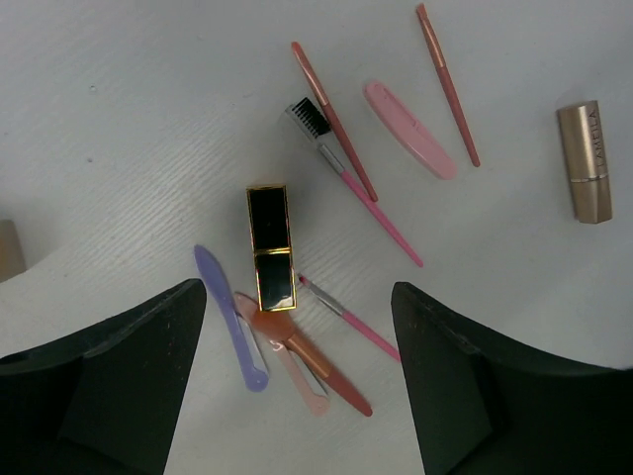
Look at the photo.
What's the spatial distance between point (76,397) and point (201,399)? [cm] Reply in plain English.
The direct distance between point (76,397) and point (201,399) works out to 20.8 cm.
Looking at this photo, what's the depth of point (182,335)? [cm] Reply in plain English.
The distance from the camera to point (182,335) is 12.6 cm.
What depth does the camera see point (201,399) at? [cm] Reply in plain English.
From the viewpoint of this photo, point (201,399) is 25.9 cm away.
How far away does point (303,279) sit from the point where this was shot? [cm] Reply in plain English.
Point (303,279) has a depth from the camera of 25.0 cm.
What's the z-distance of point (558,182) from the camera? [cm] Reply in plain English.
Along the camera's viewing axis, point (558,182) is 26.4 cm out.
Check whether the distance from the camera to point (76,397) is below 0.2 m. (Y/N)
Y
